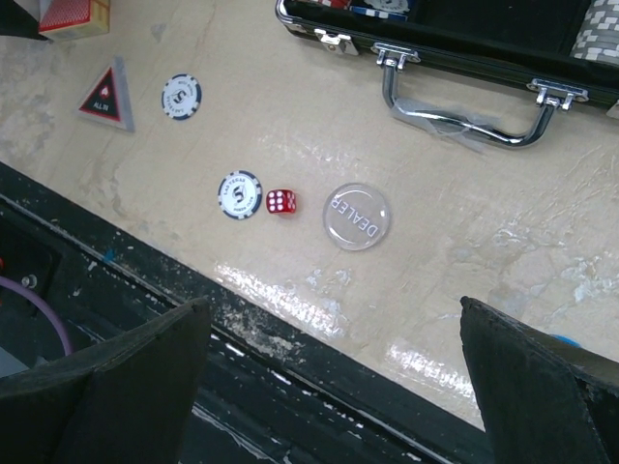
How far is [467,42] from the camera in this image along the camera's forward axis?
24.7 cm

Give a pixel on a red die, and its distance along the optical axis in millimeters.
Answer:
(280, 201), 319 millimeters

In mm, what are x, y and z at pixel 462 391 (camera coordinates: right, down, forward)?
(106, 111, 281)

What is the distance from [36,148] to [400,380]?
1.375 feet

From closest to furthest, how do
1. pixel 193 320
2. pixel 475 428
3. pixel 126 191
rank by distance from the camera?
pixel 193 320
pixel 475 428
pixel 126 191

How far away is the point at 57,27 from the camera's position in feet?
1.335

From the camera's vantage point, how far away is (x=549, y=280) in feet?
0.862

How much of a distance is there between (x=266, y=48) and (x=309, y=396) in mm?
280

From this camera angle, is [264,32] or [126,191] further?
[126,191]

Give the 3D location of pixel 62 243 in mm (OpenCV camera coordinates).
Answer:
(-240, 11, 423)

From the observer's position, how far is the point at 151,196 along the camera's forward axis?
1.269 feet

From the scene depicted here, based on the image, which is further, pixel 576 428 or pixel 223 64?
pixel 223 64

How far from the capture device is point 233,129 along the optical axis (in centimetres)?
35.6

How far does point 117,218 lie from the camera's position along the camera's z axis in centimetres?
40.1

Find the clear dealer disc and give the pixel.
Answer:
(356, 217)

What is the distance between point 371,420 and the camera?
0.995ft

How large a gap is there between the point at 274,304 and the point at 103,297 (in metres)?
0.175

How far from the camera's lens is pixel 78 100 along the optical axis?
42.3 centimetres

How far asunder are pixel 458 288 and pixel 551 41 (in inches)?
6.79
